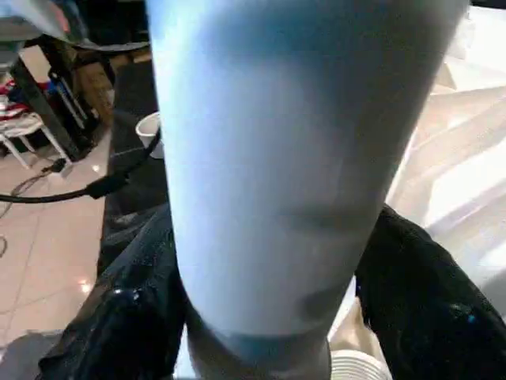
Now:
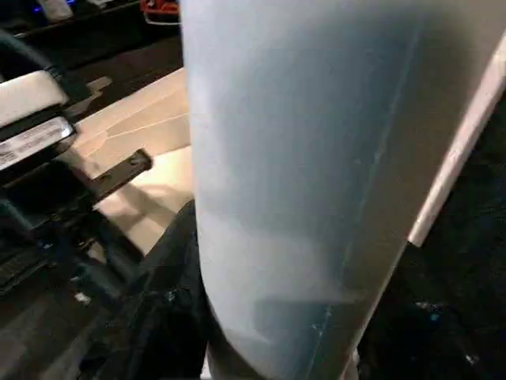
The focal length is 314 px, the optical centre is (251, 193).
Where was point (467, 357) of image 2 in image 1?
on the gripper
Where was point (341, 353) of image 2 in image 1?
on the gripper
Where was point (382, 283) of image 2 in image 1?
on the gripper
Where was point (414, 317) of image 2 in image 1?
on the gripper
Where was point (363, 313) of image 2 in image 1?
on the gripper
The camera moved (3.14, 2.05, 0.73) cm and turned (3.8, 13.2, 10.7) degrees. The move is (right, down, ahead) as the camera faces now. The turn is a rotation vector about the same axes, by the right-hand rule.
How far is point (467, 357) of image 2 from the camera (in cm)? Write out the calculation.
In image 1: it moves with the camera, so can't triangulate
Depth ≈ 5.4 cm
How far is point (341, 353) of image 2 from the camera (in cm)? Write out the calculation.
In image 1: it moves with the camera, so can't triangulate
Depth ≈ 7.1 cm
